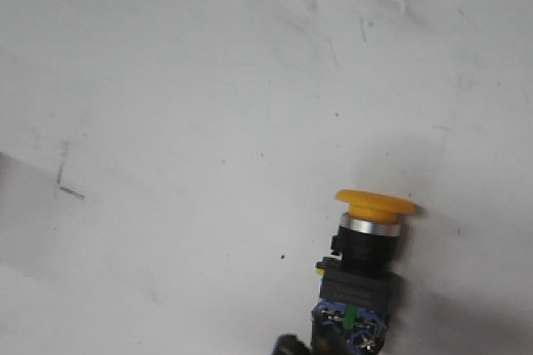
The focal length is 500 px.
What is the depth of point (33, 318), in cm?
30.5
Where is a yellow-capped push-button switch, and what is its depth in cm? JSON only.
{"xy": [380, 209], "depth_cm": 23.0}
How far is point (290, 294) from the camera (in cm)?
27.3
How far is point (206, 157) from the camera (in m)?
0.279
